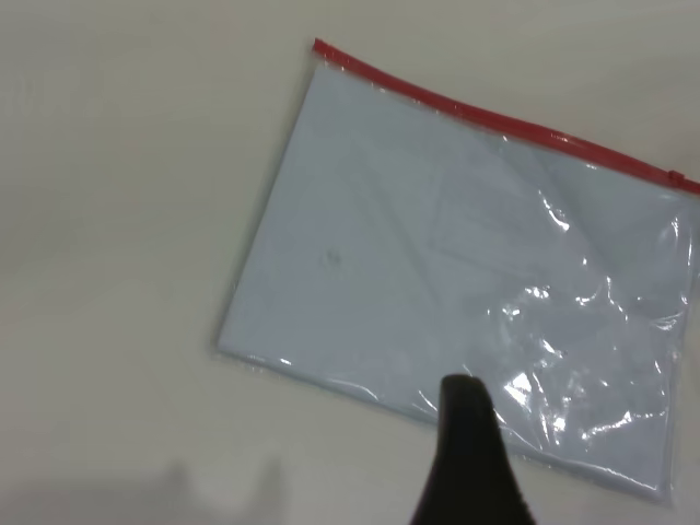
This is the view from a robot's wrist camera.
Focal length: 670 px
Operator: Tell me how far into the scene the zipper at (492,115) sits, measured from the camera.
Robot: The z-distance from the camera to the zipper at (492,115) is 0.453 m.
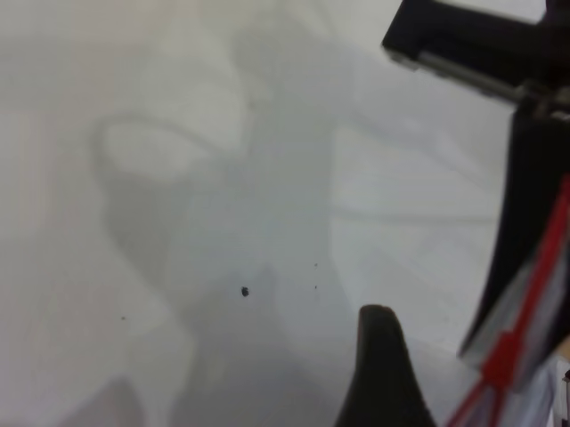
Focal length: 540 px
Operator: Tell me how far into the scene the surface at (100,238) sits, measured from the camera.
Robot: The z-distance from the camera to the surface at (100,238) is 0.207 m.
